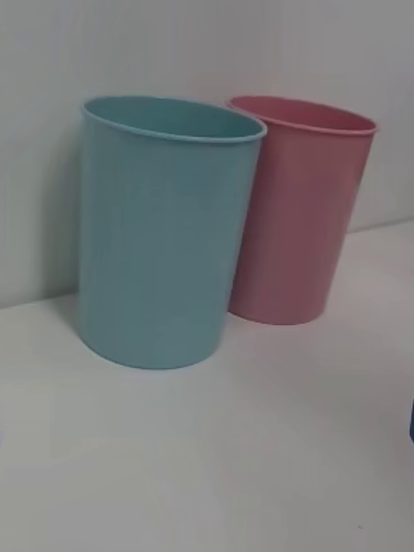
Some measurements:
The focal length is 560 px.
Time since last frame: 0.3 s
between pixel [233, 101] and the light blue bin at [163, 228] which is further from camera pixel [233, 101]
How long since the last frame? 0.3 s
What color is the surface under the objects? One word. White
distance from camera to pixel [70, 303]? 60.1 cm
Where along the depth axis is pixel [377, 418], counting from the camera? 48.3 cm
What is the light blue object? An open-topped bin
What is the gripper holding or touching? It doesn't appear to be holding or touching anything.
